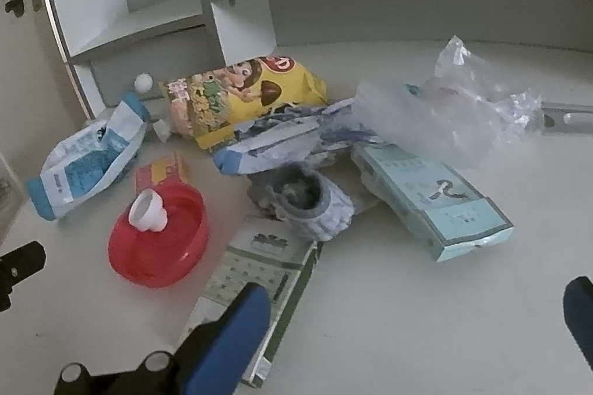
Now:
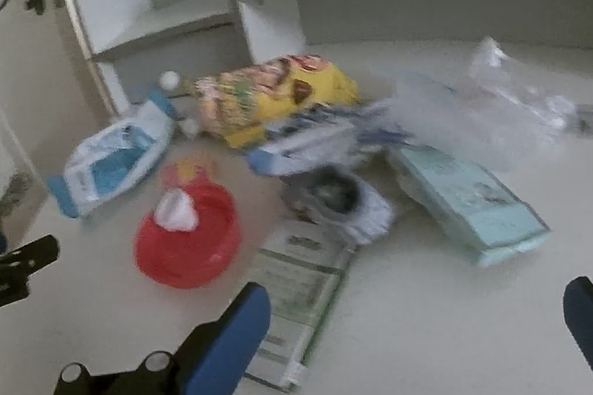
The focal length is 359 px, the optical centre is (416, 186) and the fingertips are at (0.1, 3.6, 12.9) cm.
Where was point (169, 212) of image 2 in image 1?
[142, 212]
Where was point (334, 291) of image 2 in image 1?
[299, 286]
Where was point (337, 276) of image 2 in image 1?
[302, 272]
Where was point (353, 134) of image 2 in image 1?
[317, 133]
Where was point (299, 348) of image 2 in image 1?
[266, 343]
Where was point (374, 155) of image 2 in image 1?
[339, 153]
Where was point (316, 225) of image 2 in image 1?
[281, 222]
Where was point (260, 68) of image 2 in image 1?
[231, 70]
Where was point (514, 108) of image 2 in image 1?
[478, 106]
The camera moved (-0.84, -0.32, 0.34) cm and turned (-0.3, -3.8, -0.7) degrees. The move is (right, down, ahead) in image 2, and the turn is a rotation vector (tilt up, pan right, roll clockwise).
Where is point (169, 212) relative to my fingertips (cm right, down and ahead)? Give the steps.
Match in image 1: (142, 212)
Lens distortion: too large to triangulate
Depth by eye ≈ 22.1 cm
Right of the camera ≈ -18.4 cm
Down from the camera ≈ 1.9 cm
Offset = (right, down, depth) - fingertips = (-18.4, 1.9, 22.1) - (0.1, 3.6, 12.9) = (-18.5, -1.7, 9.2) cm
Would closing now pinch that exact spot? no
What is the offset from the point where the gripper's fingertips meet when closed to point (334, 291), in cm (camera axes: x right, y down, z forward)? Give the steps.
Match in image 1: (299, 286)
Lens distortion: too large to triangulate
Depth by eye ≈ 19.2 cm
Right of the camera ≈ -4.6 cm
Down from the camera ≈ 5.9 cm
Offset = (right, down, depth) - fingertips = (-4.6, 5.9, 19.2) - (0.1, 3.6, 12.9) = (-4.7, 2.3, 6.3) cm
Would closing now pinch that exact spot? no
